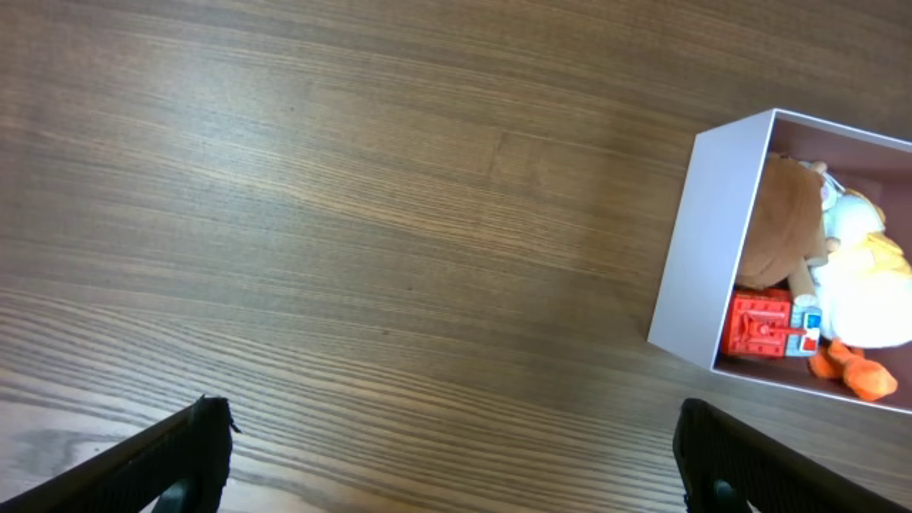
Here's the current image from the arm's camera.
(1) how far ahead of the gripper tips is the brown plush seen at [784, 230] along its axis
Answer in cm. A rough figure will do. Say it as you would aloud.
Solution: Twenty-four centimetres
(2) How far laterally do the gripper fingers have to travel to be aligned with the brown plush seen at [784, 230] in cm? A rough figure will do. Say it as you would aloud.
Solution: Right: twenty-four centimetres
